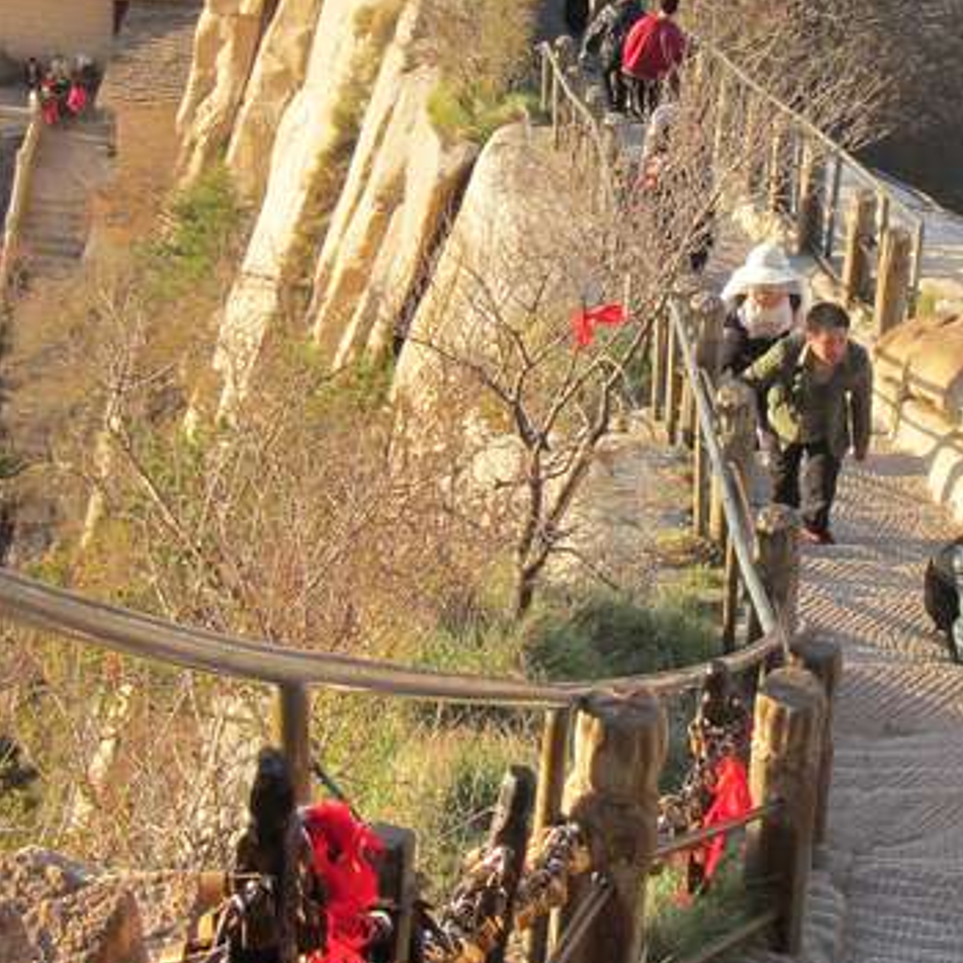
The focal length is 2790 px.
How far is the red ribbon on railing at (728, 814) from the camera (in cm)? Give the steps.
Edge pixels: (729, 745), (709, 882)
True span ≈ 29.0 cm
Span in the image = √((729 − 709)² + (882 − 745)²) = 138 px
Depth = focal length × true span / span in the image = 2790 × 29.0 / 138 = 586.3 cm
